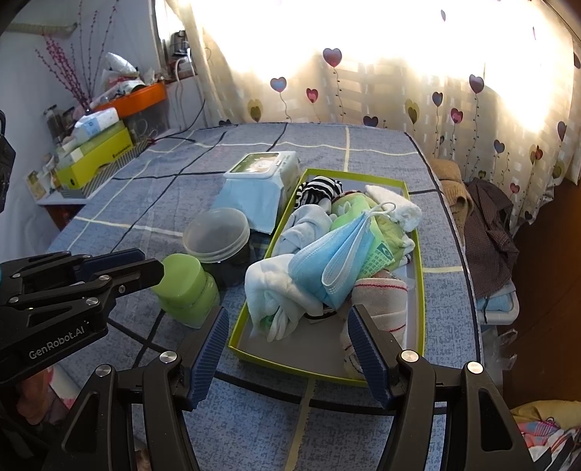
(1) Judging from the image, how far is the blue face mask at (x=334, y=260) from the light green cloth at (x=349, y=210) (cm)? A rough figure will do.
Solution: ~10 cm
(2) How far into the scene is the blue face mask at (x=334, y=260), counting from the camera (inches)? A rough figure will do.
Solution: ~7 in
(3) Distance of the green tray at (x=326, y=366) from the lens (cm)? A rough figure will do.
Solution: ~17 cm
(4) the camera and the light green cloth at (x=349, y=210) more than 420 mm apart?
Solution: No
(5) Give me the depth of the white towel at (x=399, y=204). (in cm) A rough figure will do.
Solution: ~25 cm
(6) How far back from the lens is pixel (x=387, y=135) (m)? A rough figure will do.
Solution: ~0.54 m
